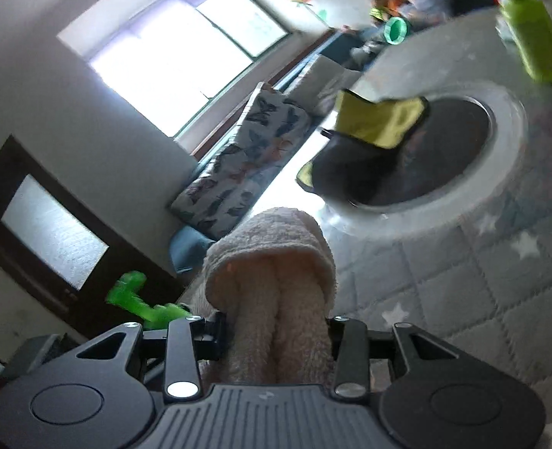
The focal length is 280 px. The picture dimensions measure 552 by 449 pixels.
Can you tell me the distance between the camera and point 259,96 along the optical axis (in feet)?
6.336

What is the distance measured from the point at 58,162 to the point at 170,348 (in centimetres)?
214.8

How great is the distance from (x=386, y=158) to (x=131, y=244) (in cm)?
187.7

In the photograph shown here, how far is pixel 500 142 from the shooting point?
21.6cm

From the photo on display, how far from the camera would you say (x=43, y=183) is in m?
1.622

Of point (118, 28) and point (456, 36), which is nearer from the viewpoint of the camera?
point (456, 36)

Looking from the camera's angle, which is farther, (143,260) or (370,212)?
(143,260)

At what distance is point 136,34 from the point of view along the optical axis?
2.252 m

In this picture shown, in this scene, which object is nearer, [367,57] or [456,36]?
[456,36]

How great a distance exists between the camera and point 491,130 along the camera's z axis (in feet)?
0.777

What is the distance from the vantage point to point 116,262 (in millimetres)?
1989

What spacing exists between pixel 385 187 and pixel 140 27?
321.8 cm

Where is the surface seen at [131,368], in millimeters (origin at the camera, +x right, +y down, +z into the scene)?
(-40, 39, 64)

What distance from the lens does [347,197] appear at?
0.366 m

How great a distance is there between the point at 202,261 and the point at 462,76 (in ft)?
3.700

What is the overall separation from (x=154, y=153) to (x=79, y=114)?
2.189 ft

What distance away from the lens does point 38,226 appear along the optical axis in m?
1.754

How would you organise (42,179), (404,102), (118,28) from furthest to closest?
1. (118,28)
2. (42,179)
3. (404,102)

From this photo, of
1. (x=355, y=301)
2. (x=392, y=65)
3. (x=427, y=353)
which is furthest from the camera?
(x=392, y=65)

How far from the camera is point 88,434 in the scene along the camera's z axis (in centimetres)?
3.4

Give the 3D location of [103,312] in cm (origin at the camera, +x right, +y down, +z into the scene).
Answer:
(-140.7, 70.8, 195.8)

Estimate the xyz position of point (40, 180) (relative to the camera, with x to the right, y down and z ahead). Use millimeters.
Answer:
(-1770, -363, 1607)

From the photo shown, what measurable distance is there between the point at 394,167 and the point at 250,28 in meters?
3.284
